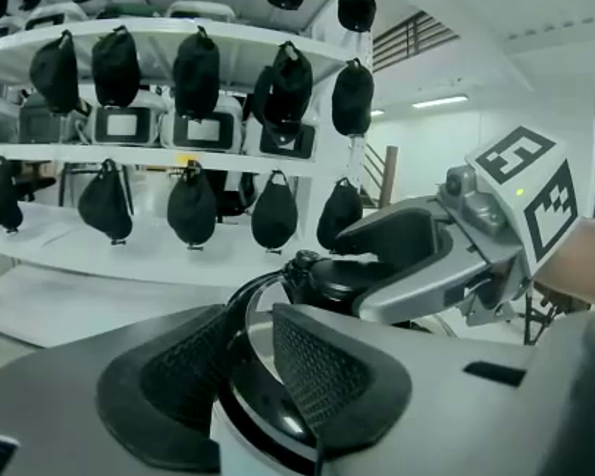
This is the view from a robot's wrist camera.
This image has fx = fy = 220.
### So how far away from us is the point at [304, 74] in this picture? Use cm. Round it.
Approximately 53 cm.

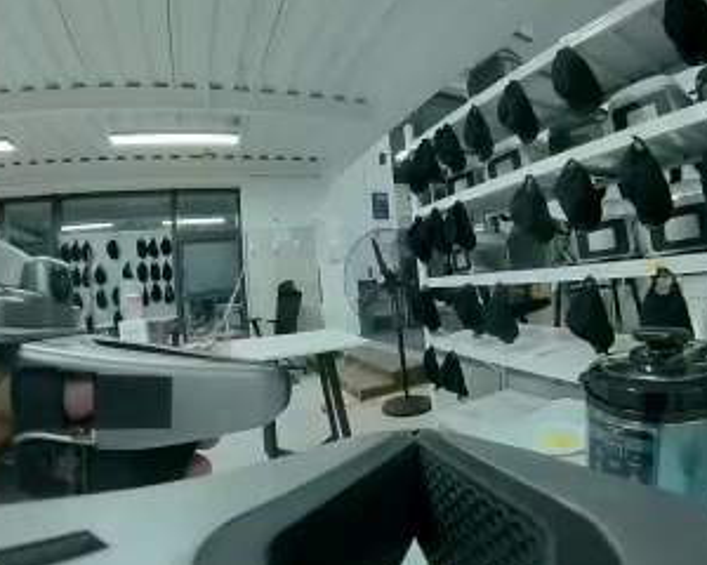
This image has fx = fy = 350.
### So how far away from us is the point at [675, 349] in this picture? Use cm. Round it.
Approximately 41 cm.

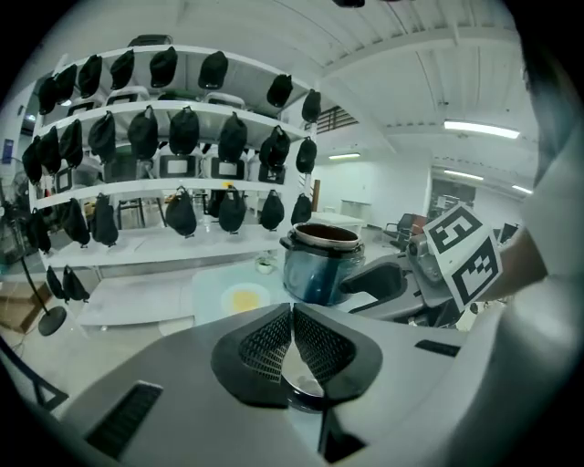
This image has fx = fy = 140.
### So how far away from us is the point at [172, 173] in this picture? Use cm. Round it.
Approximately 66 cm.

